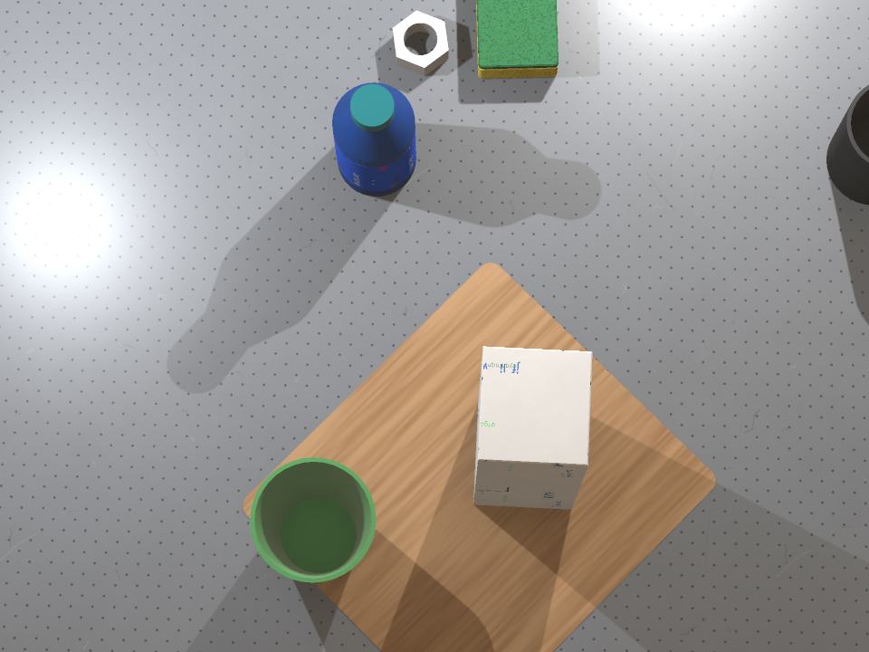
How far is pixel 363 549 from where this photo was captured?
171.4 cm

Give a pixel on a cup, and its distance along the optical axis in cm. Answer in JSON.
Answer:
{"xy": [312, 520], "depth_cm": 180.3}

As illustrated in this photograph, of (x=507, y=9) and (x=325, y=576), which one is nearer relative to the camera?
(x=325, y=576)

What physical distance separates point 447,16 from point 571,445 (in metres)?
0.418

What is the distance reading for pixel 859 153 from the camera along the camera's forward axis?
1.765 m

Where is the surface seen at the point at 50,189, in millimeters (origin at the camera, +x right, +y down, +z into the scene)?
(-281, -99, 1858)

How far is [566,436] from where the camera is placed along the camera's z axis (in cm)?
161.1

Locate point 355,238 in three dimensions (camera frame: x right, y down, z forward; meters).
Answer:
(-0.058, -0.064, 1.850)

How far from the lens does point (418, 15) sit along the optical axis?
186.4 cm

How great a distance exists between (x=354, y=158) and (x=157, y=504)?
0.285 meters

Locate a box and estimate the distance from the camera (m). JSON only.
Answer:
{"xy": [532, 427], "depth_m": 1.612}

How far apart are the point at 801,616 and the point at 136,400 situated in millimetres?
497

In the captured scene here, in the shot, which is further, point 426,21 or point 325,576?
point 426,21

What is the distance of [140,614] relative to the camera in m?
1.794

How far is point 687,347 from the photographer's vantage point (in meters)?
1.833

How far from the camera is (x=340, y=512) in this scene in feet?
5.920

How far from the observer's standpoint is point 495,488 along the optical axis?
5.659 feet

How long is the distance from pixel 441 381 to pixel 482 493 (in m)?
0.110
